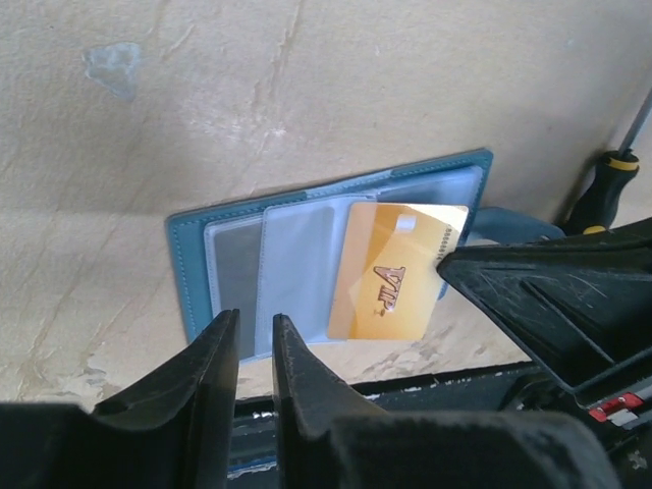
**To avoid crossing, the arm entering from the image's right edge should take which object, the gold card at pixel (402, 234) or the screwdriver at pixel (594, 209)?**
The screwdriver.

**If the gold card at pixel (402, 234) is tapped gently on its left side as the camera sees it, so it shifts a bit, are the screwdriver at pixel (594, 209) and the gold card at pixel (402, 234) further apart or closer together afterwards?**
Closer together.

